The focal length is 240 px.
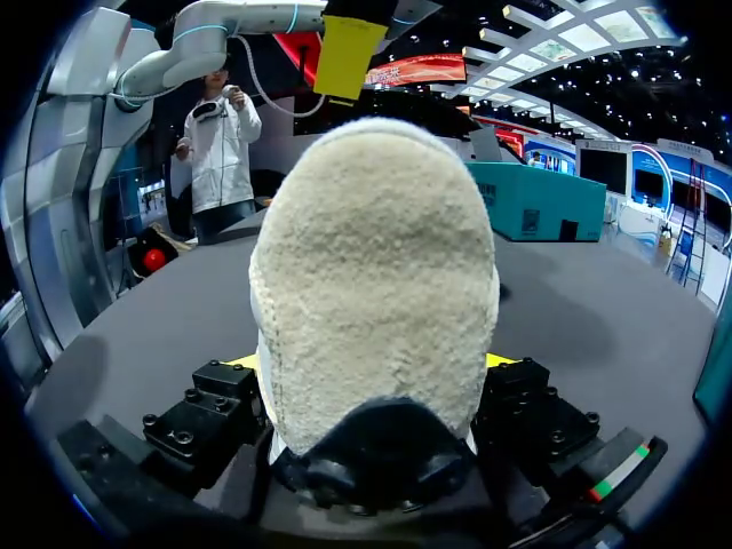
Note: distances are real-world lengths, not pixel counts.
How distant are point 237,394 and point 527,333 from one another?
19.7 centimetres

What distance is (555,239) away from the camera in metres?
0.38

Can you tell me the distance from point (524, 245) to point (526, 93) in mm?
6599

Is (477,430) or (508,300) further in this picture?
(508,300)

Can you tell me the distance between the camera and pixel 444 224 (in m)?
0.06

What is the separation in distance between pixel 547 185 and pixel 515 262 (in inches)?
7.42

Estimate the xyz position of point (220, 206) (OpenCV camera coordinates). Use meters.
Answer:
(-0.840, -0.317, 1.140)

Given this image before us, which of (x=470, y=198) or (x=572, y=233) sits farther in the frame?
(x=572, y=233)

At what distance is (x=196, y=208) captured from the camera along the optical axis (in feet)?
3.57

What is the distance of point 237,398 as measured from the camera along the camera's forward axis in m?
0.06

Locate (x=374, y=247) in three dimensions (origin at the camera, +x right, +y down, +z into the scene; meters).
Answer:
(0.001, -0.004, 0.055)

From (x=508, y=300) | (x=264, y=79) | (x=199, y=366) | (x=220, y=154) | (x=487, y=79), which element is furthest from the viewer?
(x=487, y=79)

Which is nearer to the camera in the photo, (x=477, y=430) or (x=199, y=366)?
(x=477, y=430)

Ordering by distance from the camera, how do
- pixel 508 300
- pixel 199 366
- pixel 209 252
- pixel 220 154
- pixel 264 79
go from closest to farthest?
1. pixel 199 366
2. pixel 508 300
3. pixel 209 252
4. pixel 220 154
5. pixel 264 79

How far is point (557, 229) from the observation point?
37.1 cm

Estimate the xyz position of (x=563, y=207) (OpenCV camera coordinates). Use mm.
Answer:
(374, -108, 353)

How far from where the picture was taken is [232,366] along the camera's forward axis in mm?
76

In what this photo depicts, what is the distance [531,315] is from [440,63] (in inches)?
197.46

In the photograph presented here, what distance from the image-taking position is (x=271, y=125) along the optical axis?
218.4 centimetres

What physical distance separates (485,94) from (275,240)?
6423 millimetres

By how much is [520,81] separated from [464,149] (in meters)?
4.03

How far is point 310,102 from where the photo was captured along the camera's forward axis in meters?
2.21

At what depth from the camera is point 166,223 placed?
2427 mm
